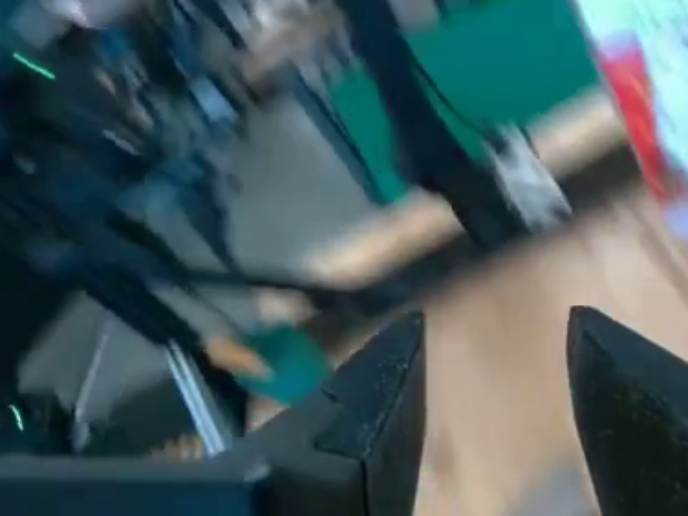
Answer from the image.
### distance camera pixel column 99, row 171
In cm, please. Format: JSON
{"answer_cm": 45.9}

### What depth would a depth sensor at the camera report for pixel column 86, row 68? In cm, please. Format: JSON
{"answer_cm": 45.0}

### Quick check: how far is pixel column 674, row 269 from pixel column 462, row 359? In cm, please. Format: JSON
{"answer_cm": 21.7}

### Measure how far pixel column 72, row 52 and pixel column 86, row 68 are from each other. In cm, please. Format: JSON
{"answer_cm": 1.4}

